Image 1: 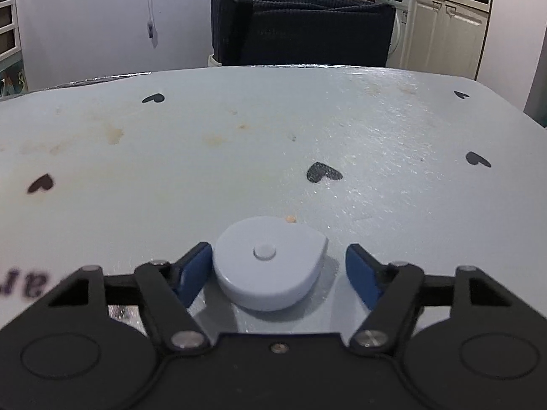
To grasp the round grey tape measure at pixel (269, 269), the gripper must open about 5.3 centimeters.
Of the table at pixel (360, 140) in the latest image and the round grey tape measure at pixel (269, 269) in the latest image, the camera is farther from the table.
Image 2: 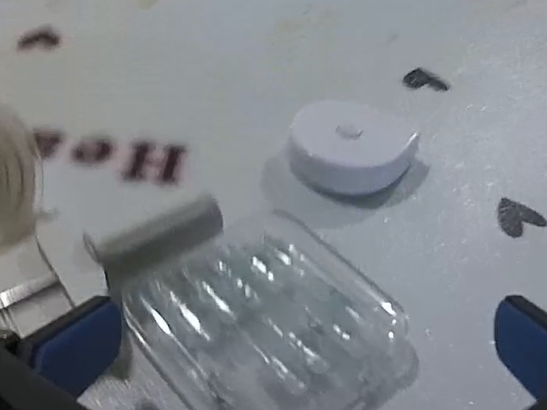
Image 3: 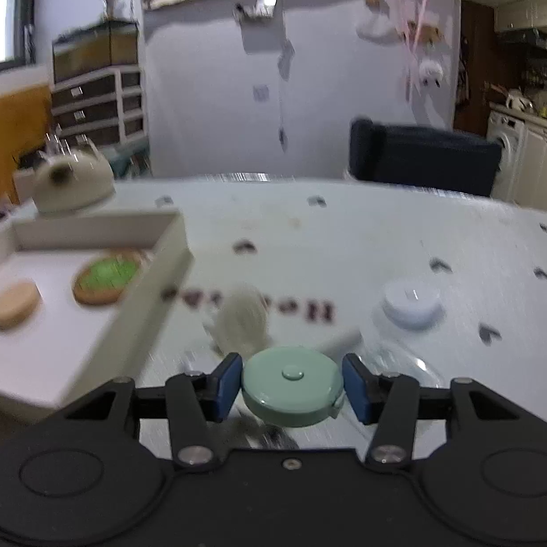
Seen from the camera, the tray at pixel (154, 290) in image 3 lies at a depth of 28.7 centimeters.
